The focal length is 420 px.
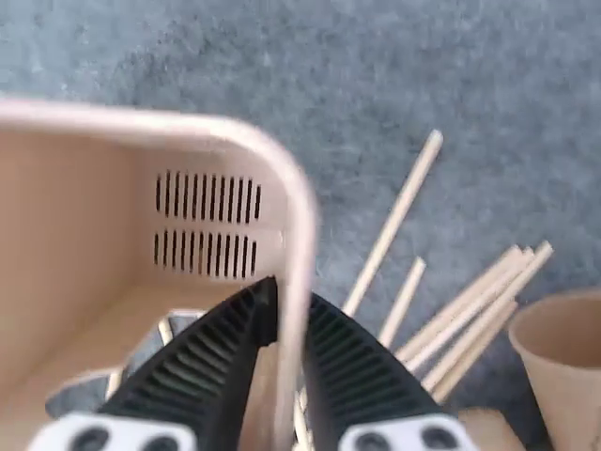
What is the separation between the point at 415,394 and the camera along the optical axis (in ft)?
0.28

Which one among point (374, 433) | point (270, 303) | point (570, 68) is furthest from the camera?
point (570, 68)

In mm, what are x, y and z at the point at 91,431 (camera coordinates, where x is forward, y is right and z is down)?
(73, -37, 35)

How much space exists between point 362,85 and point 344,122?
0.068 ft

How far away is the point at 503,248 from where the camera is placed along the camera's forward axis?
0.716 ft

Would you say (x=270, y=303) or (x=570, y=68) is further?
(x=570, y=68)

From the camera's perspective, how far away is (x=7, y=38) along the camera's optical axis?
0.776 feet

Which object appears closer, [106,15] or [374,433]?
[374,433]

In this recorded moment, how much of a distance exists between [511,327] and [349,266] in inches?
3.42

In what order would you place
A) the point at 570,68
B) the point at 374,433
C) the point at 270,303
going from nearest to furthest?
the point at 374,433, the point at 270,303, the point at 570,68

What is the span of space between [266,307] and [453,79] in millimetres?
162

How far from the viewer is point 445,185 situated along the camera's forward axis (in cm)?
22.0

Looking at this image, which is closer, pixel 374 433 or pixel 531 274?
pixel 374 433

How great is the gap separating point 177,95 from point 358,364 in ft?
0.61

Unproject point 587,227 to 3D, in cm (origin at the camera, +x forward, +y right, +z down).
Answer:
(21.4, 14.0, 0.1)

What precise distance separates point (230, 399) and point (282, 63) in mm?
181

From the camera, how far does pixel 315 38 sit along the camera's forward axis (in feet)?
0.73

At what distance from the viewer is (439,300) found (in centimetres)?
22.2

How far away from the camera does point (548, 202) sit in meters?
0.21

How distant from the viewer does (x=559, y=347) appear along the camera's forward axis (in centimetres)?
21.6

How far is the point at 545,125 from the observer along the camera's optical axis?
8.41 inches

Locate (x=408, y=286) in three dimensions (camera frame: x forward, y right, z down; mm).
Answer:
(223, 52, 32)

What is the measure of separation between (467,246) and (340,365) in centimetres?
14.6
